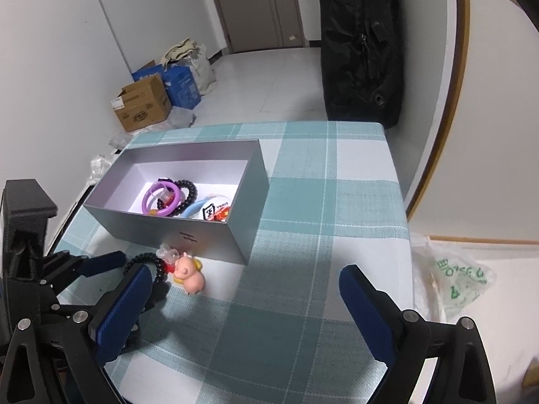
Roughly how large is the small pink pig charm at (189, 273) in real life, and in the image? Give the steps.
Physical span ≈ 3.3 cm
Endpoints: (176, 260), (204, 287)
Span in the image = √((204 − 176)² + (287 − 260)²) = 39 px
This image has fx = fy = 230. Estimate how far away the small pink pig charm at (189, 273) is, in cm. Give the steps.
Depth = focal length × physical span ÷ span in the image = 230 × 3.3 ÷ 39 = 19.5 cm
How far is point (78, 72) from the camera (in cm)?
80.9
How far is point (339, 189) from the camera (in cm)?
22.7
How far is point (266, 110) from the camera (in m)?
1.198
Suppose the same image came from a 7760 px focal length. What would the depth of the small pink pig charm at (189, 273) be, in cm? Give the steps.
Depth = focal length × physical span ÷ span in the image = 7760 × 3.3 ÷ 39 = 656.6 cm
